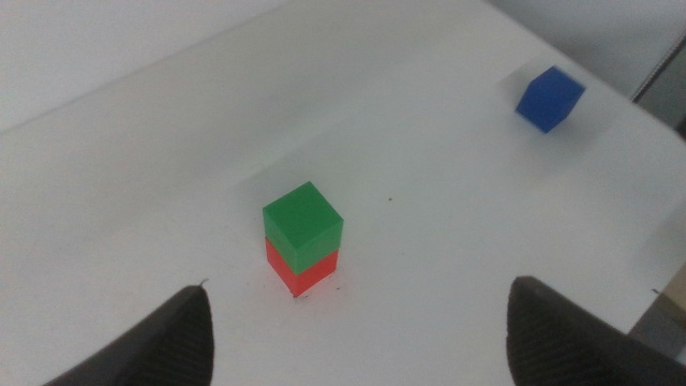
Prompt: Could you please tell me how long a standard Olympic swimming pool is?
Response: A standard Olympic swimming pool is 50 metres long.

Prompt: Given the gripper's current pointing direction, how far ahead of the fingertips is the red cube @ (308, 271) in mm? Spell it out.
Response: two hundred eighty-seven millimetres

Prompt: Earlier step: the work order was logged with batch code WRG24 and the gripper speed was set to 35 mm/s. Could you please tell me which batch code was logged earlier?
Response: The batch code logged earlier was WRG24.

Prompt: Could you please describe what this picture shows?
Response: A view from a gripper camera shows a pale surface with coloured cubes on it, two of them stacked and one set apart, and dark gripper fingers at the bottom edge.

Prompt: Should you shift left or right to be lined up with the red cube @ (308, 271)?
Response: left

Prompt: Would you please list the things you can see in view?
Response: I can see a green cube, a red cube, a blue cube, a pale surface and two dark gripper fingers.

